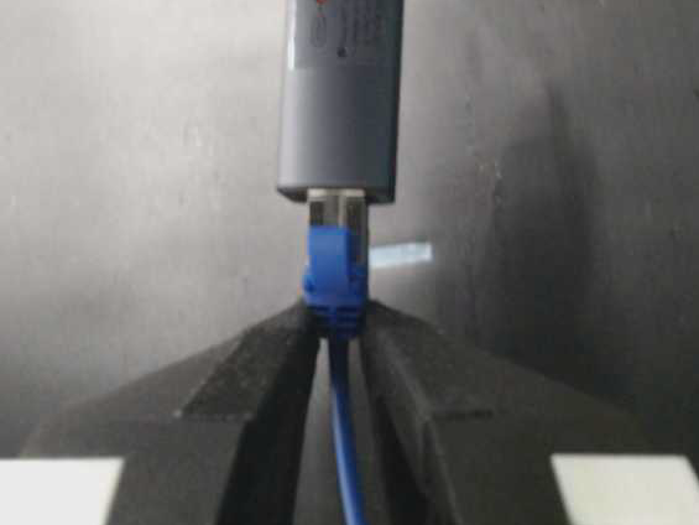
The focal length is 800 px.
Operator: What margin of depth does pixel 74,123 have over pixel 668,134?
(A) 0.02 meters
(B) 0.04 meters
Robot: B
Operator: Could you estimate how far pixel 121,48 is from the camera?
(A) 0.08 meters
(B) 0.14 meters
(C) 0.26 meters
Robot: C
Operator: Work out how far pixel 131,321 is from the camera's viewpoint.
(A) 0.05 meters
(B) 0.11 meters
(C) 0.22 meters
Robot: C
